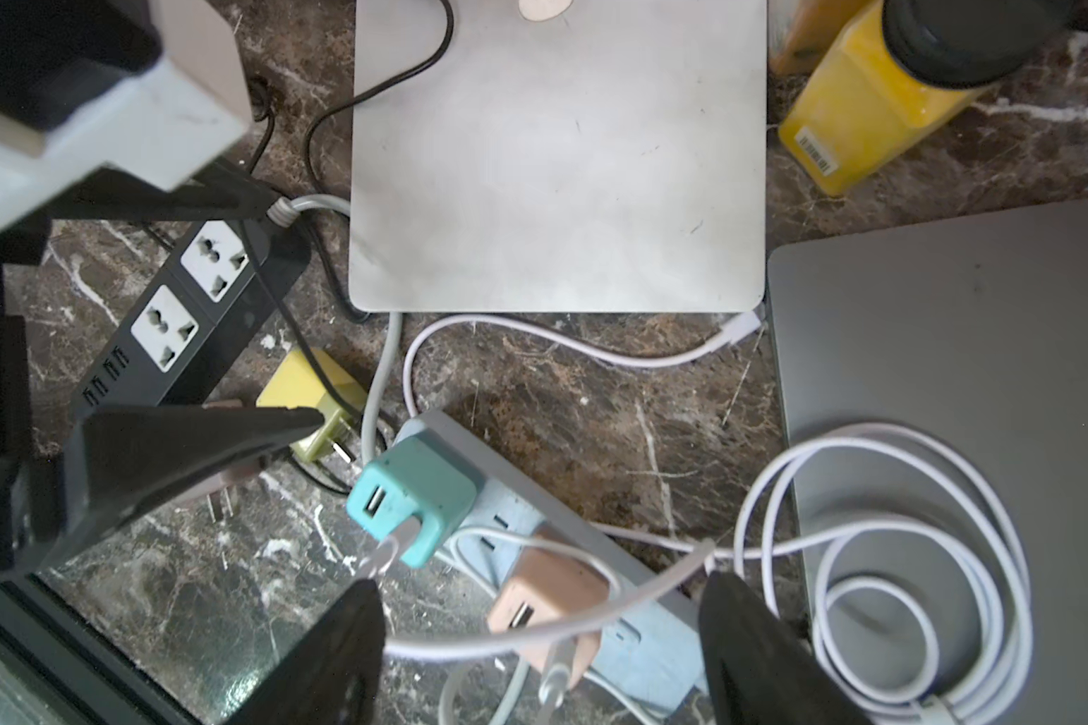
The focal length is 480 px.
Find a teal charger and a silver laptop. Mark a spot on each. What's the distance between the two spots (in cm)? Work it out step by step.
Teal charger: at (411, 496), depth ≈ 18.4 cm
Silver laptop: at (561, 130), depth ≈ 23.9 cm
Offset in the image plane ≈ 16.6 cm
Depth offset = 23.9 - 18.4 = 5.5 cm
Distance = sqrt(offset in the image plane^2 + depth offset^2) = sqrt(16.6^2 + 5.5^2) = 17.5 cm
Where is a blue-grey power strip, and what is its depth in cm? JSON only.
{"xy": [647, 645], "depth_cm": 21.6}
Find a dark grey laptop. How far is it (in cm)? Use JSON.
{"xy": [1005, 350], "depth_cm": 20.4}
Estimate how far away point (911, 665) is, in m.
0.21
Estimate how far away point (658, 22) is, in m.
0.23
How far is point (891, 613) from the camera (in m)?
0.21
